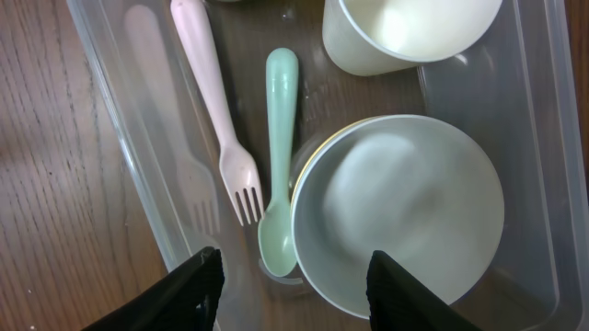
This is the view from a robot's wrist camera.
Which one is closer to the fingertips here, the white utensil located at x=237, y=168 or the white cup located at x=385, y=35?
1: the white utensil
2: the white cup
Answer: 1: the white utensil
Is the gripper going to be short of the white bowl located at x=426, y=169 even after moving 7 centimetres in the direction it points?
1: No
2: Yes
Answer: 2: Yes
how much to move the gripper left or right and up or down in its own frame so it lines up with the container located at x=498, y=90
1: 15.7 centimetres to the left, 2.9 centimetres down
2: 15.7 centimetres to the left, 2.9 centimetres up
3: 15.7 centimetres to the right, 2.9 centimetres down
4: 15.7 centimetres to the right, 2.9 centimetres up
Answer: 4: 15.7 centimetres to the right, 2.9 centimetres up
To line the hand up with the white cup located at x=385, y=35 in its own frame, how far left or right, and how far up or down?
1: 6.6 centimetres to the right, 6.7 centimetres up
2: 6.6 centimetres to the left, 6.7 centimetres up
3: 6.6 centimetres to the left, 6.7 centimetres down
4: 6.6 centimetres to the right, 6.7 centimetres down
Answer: 1: 6.6 centimetres to the right, 6.7 centimetres up
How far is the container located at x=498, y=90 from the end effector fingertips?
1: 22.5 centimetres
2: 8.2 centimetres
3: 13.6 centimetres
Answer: 1: 22.5 centimetres
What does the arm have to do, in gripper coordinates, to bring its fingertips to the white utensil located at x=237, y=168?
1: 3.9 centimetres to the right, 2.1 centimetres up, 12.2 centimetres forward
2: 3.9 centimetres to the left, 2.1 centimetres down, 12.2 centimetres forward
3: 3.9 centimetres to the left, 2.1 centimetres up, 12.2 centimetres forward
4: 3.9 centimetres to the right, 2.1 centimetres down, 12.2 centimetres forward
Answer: 2: 3.9 centimetres to the left, 2.1 centimetres down, 12.2 centimetres forward
